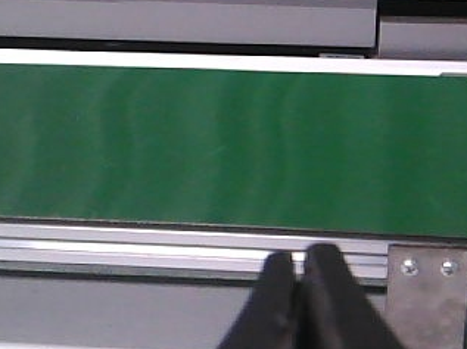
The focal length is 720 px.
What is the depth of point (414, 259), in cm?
28.9
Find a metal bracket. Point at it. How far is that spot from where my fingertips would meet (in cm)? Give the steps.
Where the fingertips would meet: pixel (310, 302), depth ≈ 11.7 cm
Metal bracket: pixel (429, 276), depth ≈ 29.1 cm
Forward = object depth − fingertip depth = 29.1 − 11.7 = 17.4 cm
Right of the fingertips ≈ 4.9 cm
Down from the fingertips ≈ 3.6 cm
Distance = √(forward² + right² + down²) = √(17.4² + 4.9² + 3.6²) = 18.4 cm
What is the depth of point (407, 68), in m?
0.568
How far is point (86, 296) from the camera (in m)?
0.361
